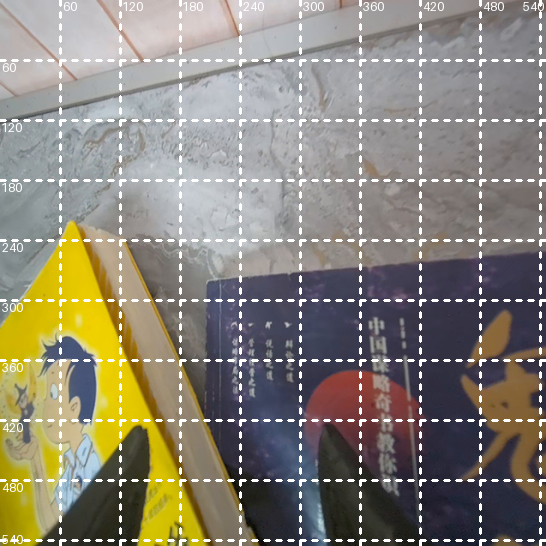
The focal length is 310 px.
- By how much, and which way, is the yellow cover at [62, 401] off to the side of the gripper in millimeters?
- left: 83 mm
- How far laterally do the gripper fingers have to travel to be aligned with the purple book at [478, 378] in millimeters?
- right: 70 mm
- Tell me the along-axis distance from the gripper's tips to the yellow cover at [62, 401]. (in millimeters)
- 40 mm
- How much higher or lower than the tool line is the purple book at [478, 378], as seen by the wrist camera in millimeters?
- up: 21 mm
